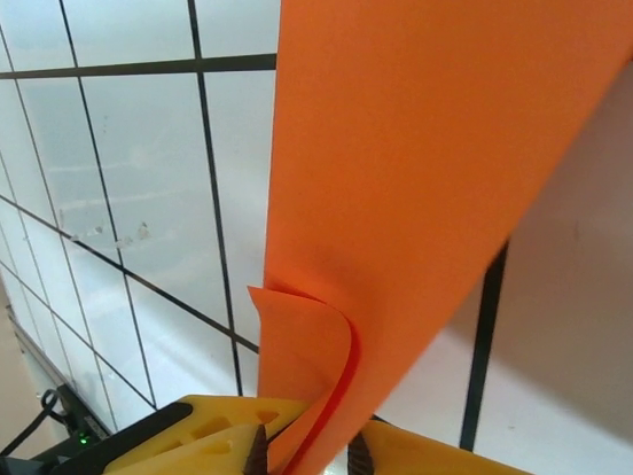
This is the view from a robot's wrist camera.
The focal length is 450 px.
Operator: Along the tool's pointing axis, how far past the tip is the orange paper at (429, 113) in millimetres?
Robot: roughly 23 mm
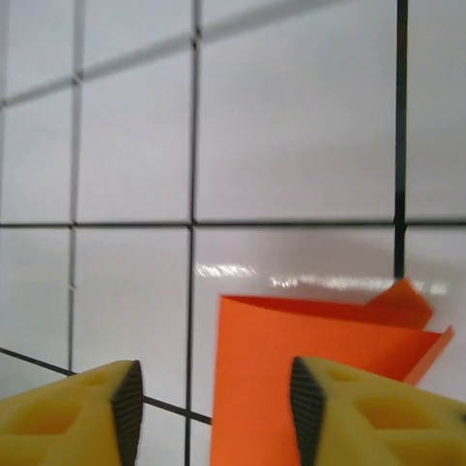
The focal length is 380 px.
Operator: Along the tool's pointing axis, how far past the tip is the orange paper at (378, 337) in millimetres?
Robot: roughly 43 mm
